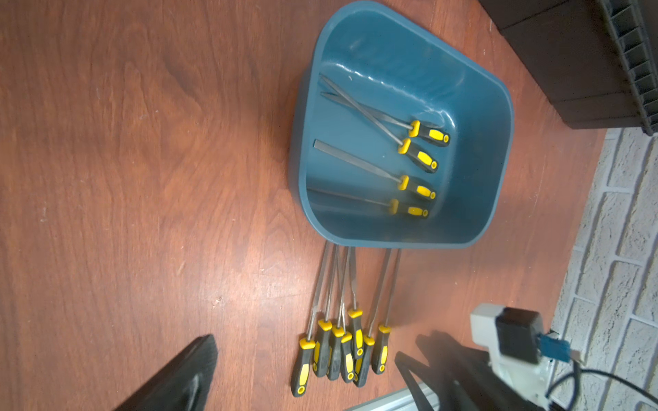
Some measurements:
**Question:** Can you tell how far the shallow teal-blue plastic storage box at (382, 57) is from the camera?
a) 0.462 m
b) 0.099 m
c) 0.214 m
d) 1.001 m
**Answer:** c

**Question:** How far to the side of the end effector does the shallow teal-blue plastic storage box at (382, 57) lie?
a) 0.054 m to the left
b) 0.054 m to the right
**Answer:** b

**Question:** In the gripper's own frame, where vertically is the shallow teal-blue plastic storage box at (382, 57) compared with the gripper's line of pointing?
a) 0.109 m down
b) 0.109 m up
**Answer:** b

